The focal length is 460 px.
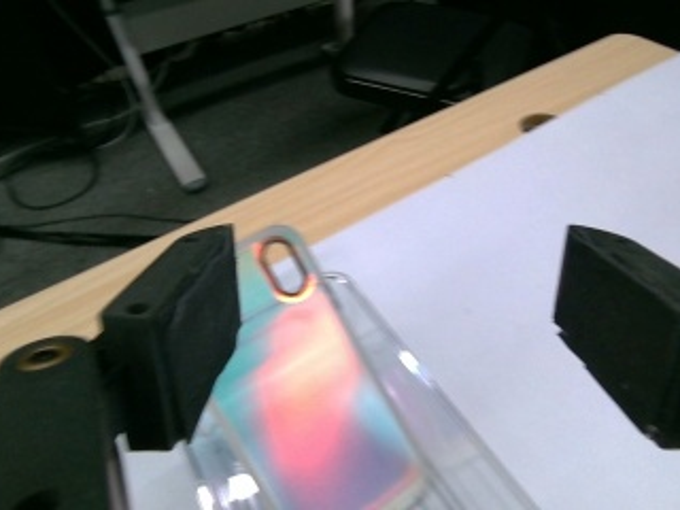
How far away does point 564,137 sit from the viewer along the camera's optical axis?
403 millimetres

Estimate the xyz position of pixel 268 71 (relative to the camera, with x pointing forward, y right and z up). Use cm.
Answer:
(176.0, -26.7, 69.5)

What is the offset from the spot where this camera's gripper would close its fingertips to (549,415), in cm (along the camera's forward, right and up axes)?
(13.9, 10.0, -8.8)

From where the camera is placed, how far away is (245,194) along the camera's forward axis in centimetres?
132.9

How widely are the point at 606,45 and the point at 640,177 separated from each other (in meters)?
0.273

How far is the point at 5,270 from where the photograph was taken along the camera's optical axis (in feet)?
3.946

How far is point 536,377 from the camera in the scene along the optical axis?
264mm

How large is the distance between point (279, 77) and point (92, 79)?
2.042 ft

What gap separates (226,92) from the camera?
168.0 centimetres

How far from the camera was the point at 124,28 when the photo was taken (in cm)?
128.6

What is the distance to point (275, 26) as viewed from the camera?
1993 millimetres

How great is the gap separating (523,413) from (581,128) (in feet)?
0.932

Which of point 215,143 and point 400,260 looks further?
point 215,143

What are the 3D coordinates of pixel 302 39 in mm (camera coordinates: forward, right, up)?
(1913, -151, 892)

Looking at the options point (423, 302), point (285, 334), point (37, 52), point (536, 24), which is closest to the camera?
point (285, 334)

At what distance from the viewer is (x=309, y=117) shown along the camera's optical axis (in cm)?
155.3

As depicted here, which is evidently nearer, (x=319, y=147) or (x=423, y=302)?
(x=423, y=302)

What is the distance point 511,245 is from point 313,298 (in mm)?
172

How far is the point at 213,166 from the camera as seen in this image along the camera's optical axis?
1413 millimetres

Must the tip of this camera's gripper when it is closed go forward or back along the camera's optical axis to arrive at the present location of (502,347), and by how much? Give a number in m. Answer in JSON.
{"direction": "forward", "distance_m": 0.167}

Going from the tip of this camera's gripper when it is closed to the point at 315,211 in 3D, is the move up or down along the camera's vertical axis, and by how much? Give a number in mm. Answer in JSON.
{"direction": "up", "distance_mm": 39}

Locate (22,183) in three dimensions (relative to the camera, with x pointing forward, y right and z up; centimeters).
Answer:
(141.1, -93.7, 21.0)

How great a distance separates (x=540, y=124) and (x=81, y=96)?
165.1cm

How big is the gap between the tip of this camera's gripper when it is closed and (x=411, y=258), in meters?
0.221

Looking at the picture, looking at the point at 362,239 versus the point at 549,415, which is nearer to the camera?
the point at 549,415

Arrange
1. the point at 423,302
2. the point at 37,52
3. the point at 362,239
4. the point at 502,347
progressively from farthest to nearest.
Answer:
the point at 37,52, the point at 362,239, the point at 423,302, the point at 502,347

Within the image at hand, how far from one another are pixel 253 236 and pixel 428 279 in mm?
143
